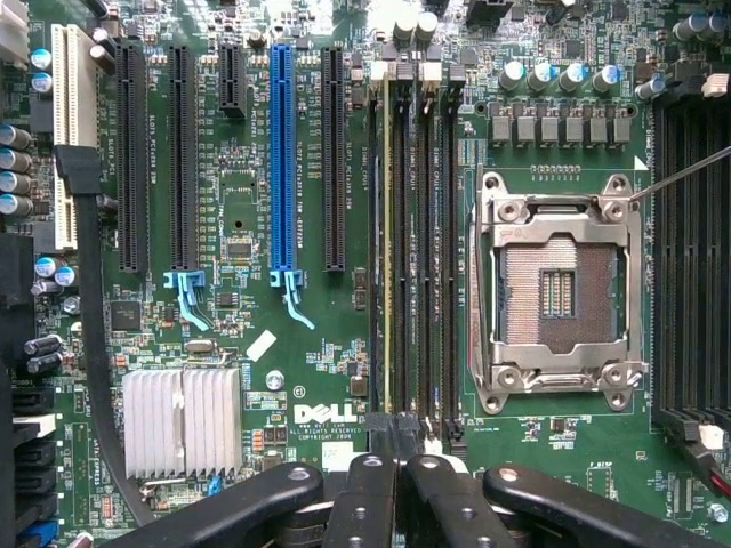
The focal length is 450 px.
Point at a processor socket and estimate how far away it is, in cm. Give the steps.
Position in the image: (556, 301)
Endpoints: (557, 195), (557, 392)
Size in the image = 392 − 195 = 197 px
Physical size ≈ 8.3 cm
Depth = focal length × physical size ÷ size in the image = 450 × 8.3 ÷ 197 = 19.0 cm
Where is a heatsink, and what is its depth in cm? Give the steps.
Position in the image: (181, 413)
Endpoints: (125, 425), (240, 420)
Size in the image = √((240 − 125)² + (425 − 420)²) = 115 px
Physical size ≈ 4.5 cm
Depth = focal length × physical size ÷ size in the image = 450 × 4.5 ÷ 115 = 17.6 cm
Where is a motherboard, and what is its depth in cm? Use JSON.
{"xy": [374, 217], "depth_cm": 18.8}
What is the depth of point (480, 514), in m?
0.082
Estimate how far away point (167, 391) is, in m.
0.178
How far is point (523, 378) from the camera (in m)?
0.189
